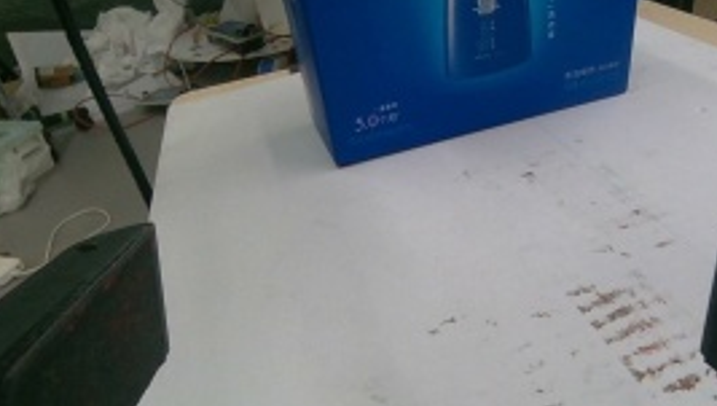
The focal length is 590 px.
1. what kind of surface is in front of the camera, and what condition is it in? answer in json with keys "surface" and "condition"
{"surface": "white tabletop", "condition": "scuffed and marked"}
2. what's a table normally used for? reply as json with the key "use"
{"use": "holding things up at a handy height for work or eating"}
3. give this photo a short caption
blue box on a scuffed white table
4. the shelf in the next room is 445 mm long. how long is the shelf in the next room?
the shelf in the next room is 445 mm long.
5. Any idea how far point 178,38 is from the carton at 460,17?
approx. 2.87 m
